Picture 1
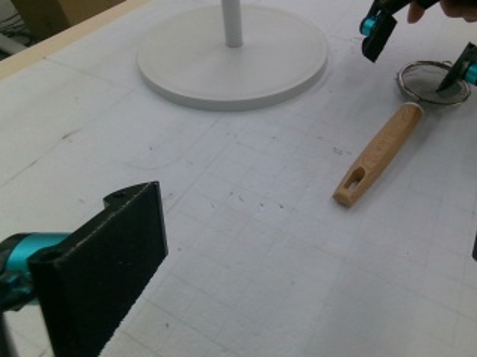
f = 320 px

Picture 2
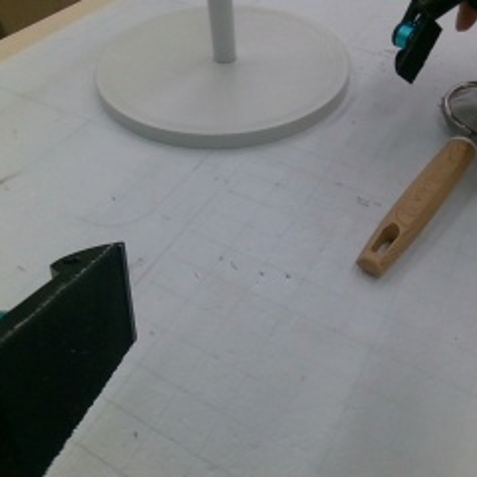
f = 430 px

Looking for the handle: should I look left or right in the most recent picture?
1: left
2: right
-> 2
